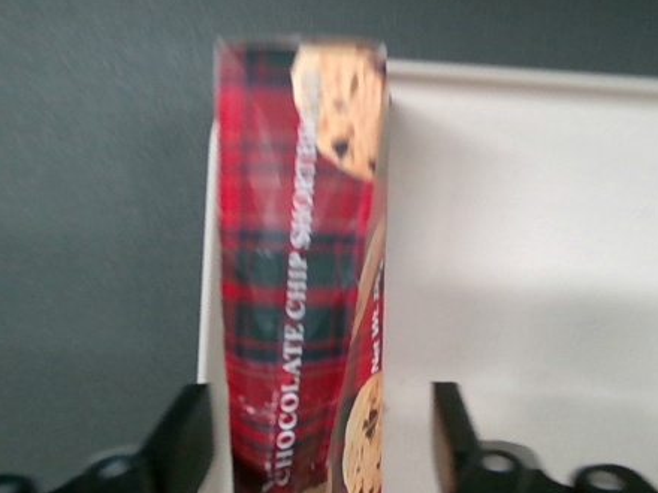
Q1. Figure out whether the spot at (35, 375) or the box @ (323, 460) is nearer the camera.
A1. box @ (323, 460)

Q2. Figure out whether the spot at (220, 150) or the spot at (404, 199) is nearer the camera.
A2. spot at (220, 150)

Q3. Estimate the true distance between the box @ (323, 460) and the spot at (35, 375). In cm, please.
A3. 14.2

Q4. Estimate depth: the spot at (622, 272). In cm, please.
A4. 21.9

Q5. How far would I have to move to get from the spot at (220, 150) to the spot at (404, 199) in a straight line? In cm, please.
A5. 10.3

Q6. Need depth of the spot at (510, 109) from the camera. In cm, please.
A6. 21.5

